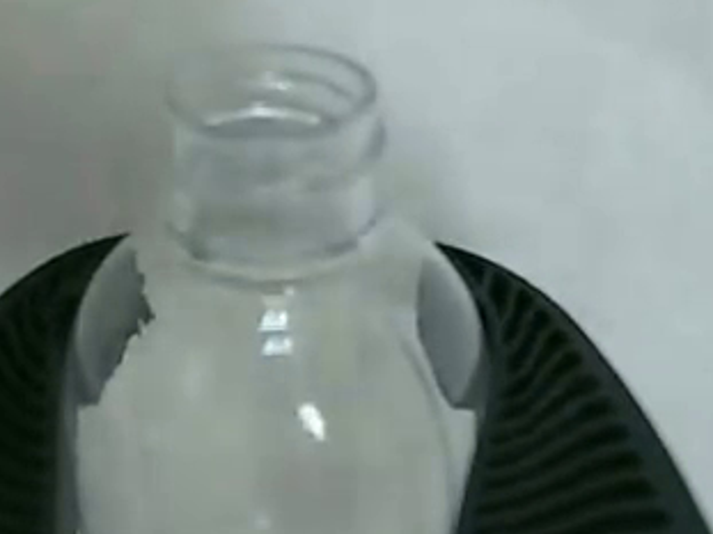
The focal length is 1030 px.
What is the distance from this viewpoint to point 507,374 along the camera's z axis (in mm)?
107

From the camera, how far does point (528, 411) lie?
0.10m

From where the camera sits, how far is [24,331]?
110 mm

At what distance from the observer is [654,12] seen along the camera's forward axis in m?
0.11

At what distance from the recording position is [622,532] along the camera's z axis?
0.09 metres

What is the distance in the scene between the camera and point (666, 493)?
3.69 inches

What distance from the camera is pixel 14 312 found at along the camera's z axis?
0.11 m

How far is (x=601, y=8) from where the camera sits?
11.1 cm

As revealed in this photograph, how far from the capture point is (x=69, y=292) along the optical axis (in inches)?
4.59
